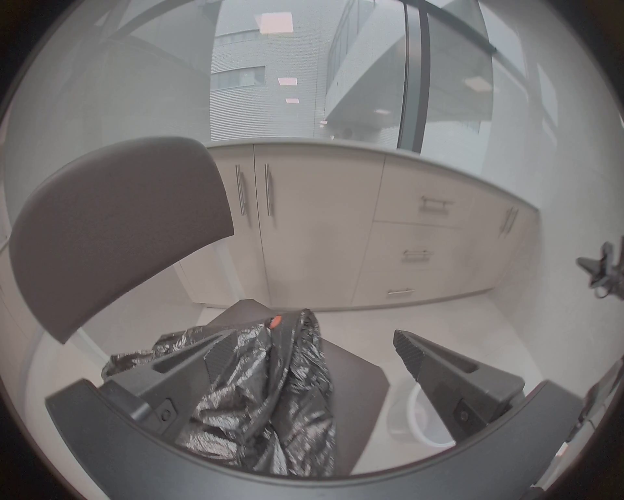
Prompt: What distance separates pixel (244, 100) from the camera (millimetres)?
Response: 722 mm

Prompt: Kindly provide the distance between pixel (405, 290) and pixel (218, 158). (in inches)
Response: 36.7 in

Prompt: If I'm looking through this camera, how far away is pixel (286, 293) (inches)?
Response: 28.1 in

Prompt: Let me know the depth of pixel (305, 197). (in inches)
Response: 19.4 in

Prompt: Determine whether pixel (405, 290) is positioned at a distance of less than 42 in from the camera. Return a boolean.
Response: True

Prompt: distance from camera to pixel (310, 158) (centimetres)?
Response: 43.3 cm

